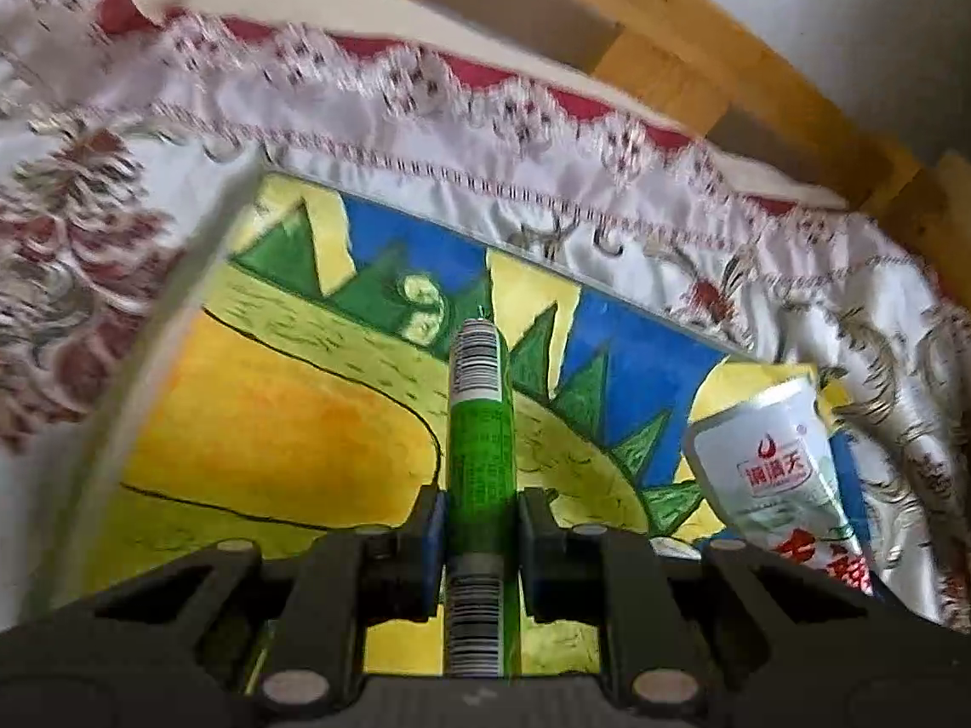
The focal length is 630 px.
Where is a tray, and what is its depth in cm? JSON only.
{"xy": [290, 433], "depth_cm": 23.6}
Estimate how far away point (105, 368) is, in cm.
20.6
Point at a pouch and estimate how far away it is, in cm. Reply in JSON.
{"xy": [775, 467], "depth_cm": 17.0}
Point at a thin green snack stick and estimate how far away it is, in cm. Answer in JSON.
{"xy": [482, 416], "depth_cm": 15.2}
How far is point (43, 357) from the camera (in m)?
0.194
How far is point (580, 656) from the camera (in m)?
0.222
